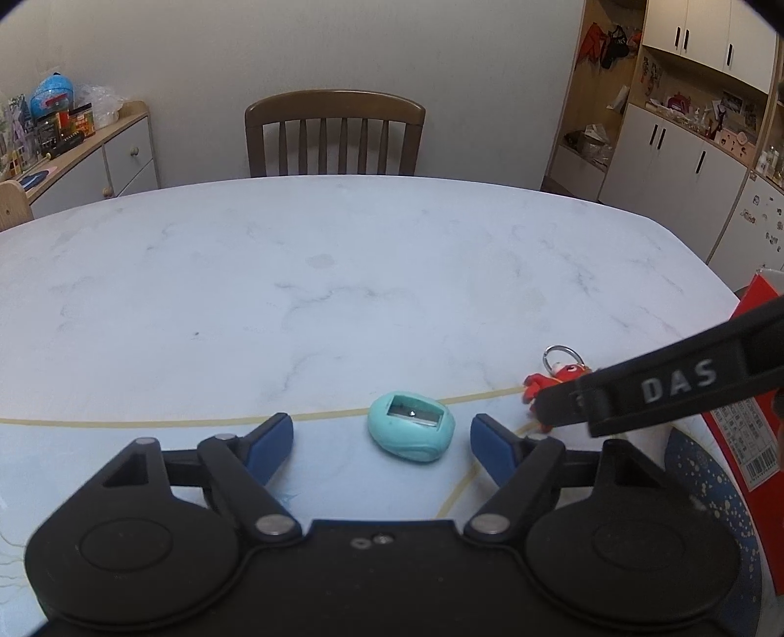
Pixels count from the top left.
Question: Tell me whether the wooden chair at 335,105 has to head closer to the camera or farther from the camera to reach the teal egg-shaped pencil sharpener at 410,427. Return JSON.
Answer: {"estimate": "closer"}

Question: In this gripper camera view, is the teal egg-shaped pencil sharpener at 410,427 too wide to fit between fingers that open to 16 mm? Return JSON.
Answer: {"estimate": true}

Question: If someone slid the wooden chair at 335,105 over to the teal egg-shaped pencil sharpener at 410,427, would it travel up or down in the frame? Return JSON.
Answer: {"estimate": "down"}

